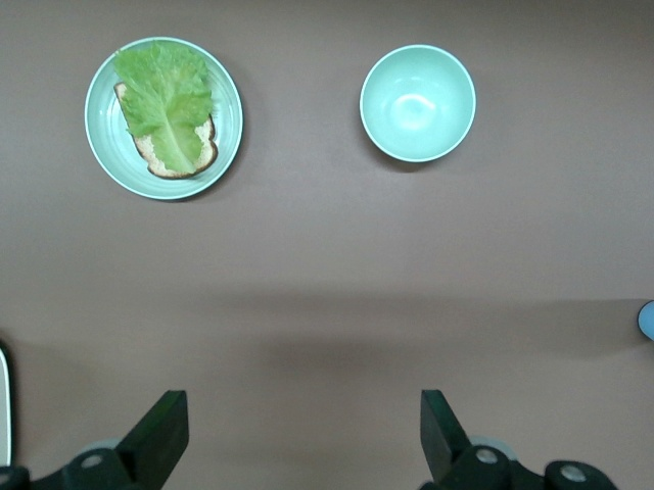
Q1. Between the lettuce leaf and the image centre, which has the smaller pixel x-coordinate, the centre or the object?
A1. the object

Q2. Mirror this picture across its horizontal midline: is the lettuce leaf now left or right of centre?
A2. left

